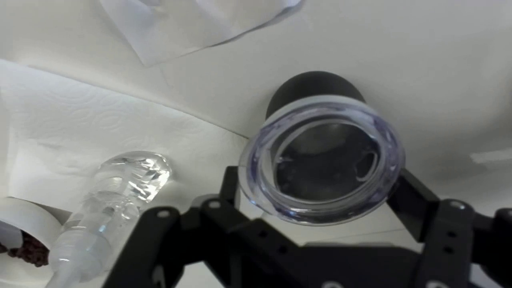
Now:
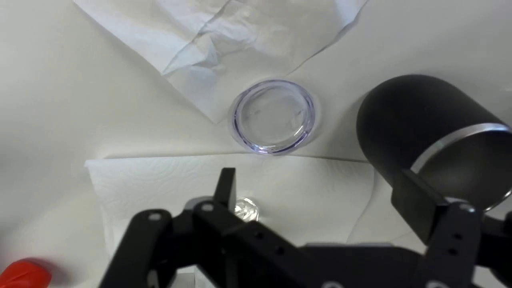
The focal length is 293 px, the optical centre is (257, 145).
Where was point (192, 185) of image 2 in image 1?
[107, 122]
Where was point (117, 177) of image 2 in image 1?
[28, 86]
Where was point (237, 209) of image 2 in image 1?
[151, 163]
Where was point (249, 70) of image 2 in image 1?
[188, 22]
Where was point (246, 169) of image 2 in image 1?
[165, 123]
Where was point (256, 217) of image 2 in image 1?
[168, 179]
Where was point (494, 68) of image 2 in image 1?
[414, 99]
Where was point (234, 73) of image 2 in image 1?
[172, 20]
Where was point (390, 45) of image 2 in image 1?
[325, 44]
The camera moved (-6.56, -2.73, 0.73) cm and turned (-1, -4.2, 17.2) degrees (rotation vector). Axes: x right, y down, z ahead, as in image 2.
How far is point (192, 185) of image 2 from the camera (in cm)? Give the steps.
In image 1: (107, 122)
Lens distortion: small
Without the rotation = (107, 122) rotated by (1, 4.2, -17.2) degrees = (132, 159)
Parallax in x = 132 − 192 = -60 px
Pixels from centre = 132 − 257 = -125 px
Depth = (focal length × move right − pixels from centre × move ahead) / parallax = (293 × (-6.56) − (-125) × 0.73) / (-60) = (-1922.08 − (-91.25)) / (-60) = -1830.83 / (-60) = 30.5 cm
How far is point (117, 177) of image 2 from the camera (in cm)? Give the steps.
In image 1: (28, 86)
Lens distortion: small
Without the rotation = (28, 86) rotated by (1, 4.2, -17.2) degrees = (53, 148)
Parallax in x = 53 − 117 = -64 px
Pixels from centre = 53 − 257 = -204 px
Depth = (focal length × move right − pixels from centre × move ahead) / parallax = (293 × (-6.56) − (-204) × 0.73) / (-64) = (-1922.08 − (-148.92)) / (-64) = -1773.16 / (-64) = 27.7 cm
